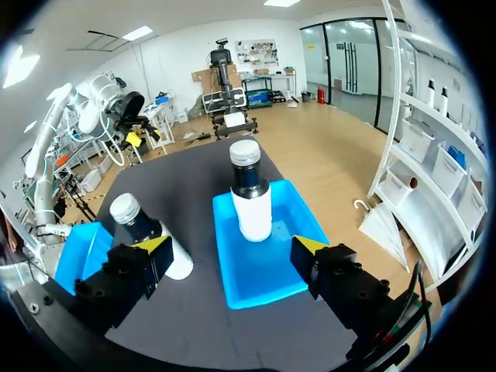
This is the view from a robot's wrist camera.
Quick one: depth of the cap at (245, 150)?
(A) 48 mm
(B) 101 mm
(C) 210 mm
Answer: (C)
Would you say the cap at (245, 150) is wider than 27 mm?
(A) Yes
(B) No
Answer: (A)
